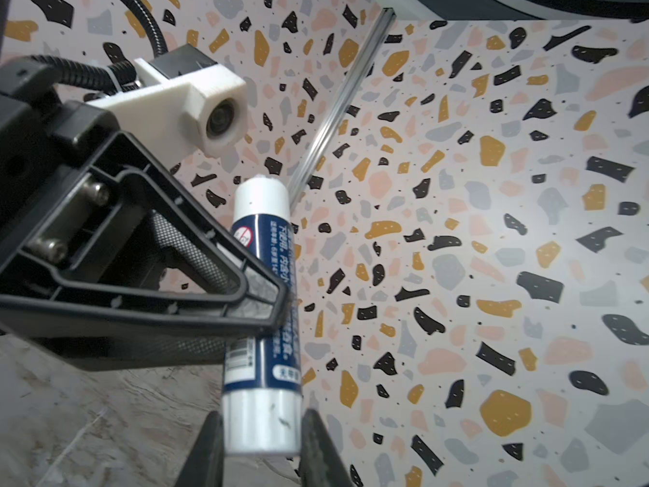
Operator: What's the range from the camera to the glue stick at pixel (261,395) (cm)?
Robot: about 8.9 centimeters
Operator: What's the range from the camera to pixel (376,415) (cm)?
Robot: about 63.4 centimeters
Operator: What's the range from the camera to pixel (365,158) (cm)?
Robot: about 81.3 centimeters
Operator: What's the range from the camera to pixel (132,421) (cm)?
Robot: about 48.5 centimeters
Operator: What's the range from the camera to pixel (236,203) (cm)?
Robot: about 12.7 centimeters
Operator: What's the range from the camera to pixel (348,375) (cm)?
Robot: about 68.3 centimeters
